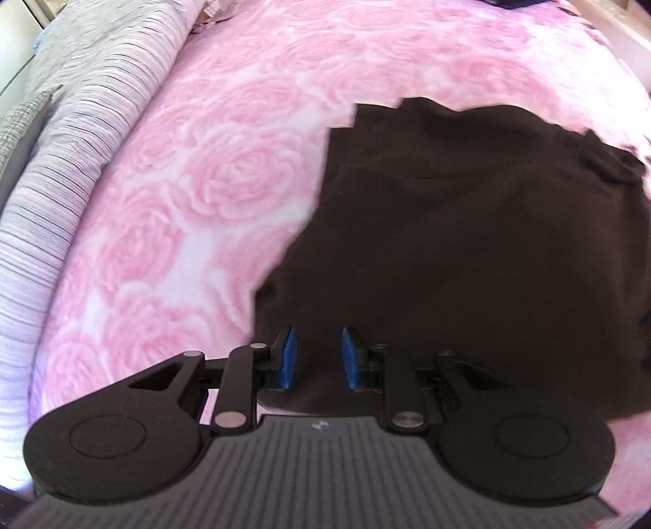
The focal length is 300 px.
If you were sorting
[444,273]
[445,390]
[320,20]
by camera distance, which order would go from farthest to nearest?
[320,20] → [444,273] → [445,390]

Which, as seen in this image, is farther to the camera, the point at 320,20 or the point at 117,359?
the point at 320,20

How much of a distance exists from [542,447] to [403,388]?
0.042 metres

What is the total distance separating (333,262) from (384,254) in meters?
0.038

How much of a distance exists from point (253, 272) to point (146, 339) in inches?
5.41

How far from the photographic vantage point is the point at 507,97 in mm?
285

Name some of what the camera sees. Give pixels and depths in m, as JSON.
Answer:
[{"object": "striped grey-white duvet", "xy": [73, 162], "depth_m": 0.292}, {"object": "dark brown garment", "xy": [468, 244], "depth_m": 0.200}, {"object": "pink rose-patterned blanket", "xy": [203, 183], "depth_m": 0.332}]

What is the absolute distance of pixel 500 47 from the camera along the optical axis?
31.1cm

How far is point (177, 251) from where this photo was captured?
30.2cm

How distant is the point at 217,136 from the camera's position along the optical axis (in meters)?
0.360

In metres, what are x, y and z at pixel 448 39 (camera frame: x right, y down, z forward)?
(0.196, -0.337, 0.343)

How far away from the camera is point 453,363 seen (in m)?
0.086

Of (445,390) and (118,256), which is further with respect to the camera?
(118,256)

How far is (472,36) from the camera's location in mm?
331

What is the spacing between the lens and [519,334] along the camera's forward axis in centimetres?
17.3

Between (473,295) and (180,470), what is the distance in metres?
0.198

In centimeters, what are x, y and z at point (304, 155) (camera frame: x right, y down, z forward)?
(-1.6, -11.2, 31.2)

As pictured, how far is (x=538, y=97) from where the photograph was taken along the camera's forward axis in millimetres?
273
